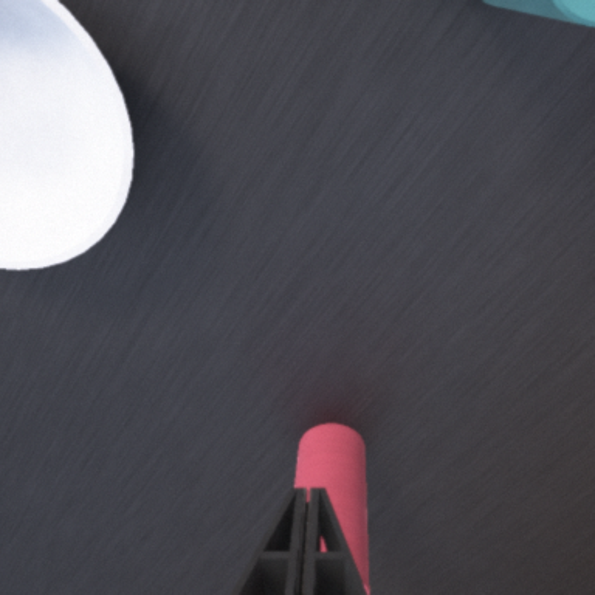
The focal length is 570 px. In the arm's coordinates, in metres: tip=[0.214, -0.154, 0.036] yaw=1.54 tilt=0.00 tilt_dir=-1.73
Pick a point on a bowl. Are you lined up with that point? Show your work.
Bowl: at (30, 135)
Spot straight below the gripper: (327, 283)
Offset right in the image ≈ -0.104 m
Offset up in the image ≈ 0.063 m
Image right, in the arm's axes = (cos(yaw), sin(yaw)) = (cos(1.54), sin(1.54)) = (0.031, 1.000)
Image up, in the arm's axes = (-sin(yaw), cos(yaw)) = (-1.000, 0.031)
Move = offset right × image right + offset up × image up = -0.104 × (0.031, 1.000) + 0.063 × (-1.000, 0.031) = (-0.066, -0.102) m
Goal = tip + move = (0.214, -0.154) + (-0.066, -0.102) = (0.148, -0.256) m
Distance to move = √((-0.066)² + (-0.102)²) = 0.121 m
Lined up (within 0.02 m)? 0.121 ≥ 0.02, so no
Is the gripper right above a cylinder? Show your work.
Cylinder: at (343, 479)
Spot straight below the gripper: (327, 283)
Offset right in the image ≈ 0.006 m
Offset up in the image ≈ -0.078 m
Image right, in the arm's axes = (cos(yaw), sin(yaw)) = (cos(1.54), sin(1.54)) = (0.031, 1.000)
Image up, in the arm's axes = (-sin(yaw), cos(yaw)) = (-1.000, 0.031)
Move = offset right × image right + offset up × image up = 0.006 × (0.031, 1.000) + (-0.078) × (-1.000, 0.031) = (0.078, 0.004) m
Goal = tip + move = (0.214, -0.154) + (0.078, 0.004) = (0.292, -0.150) m
Distance to move = √(0.078² + 0.004²) = 0.078 m
Lined up (within 0.02 m)? 0.078 ≥ 0.02, so no
